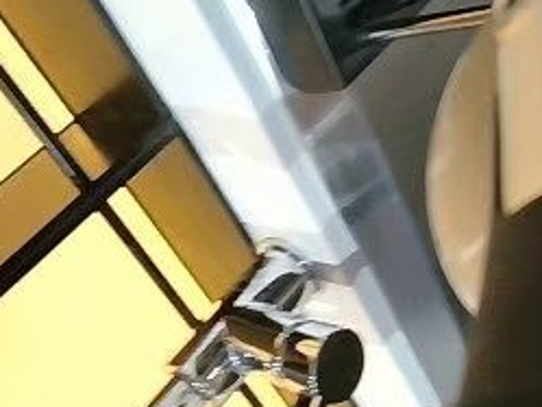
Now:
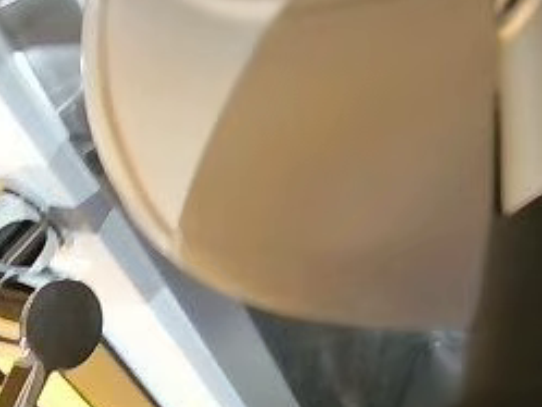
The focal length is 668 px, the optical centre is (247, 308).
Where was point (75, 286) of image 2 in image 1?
[348, 334]
